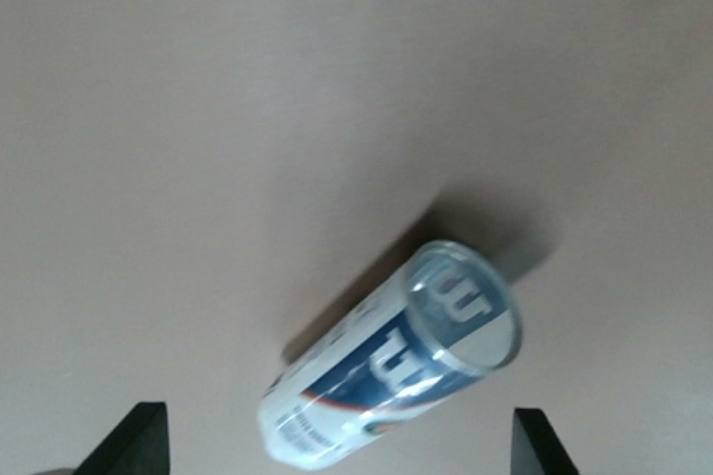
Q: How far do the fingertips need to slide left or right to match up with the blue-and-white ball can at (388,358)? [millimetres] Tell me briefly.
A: About 16mm right.
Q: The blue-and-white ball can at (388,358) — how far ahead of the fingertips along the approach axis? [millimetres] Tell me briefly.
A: I'd say 128mm.
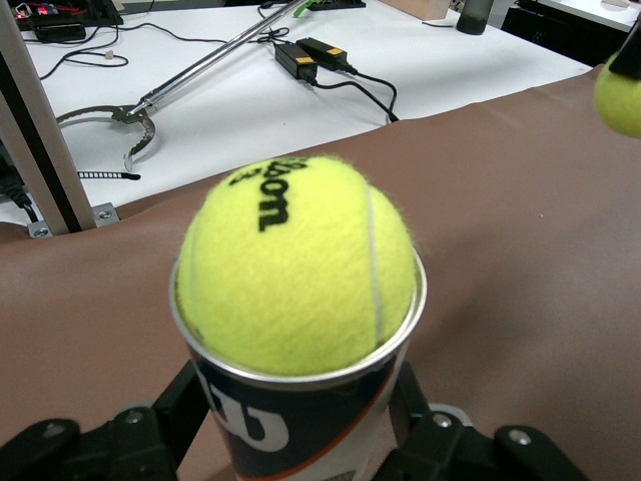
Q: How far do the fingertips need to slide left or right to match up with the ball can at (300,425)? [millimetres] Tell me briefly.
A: About 4mm right.
